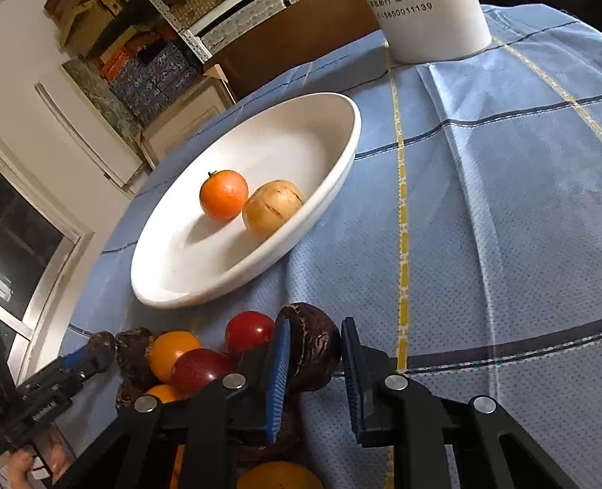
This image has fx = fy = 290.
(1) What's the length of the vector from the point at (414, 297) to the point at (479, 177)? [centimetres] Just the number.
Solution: 8.4
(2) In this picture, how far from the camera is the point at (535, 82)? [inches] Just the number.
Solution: 6.4
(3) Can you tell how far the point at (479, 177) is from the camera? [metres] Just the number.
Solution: 0.148
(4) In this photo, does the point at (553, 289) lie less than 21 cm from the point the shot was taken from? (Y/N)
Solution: Y
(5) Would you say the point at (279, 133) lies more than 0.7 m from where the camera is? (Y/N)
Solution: N
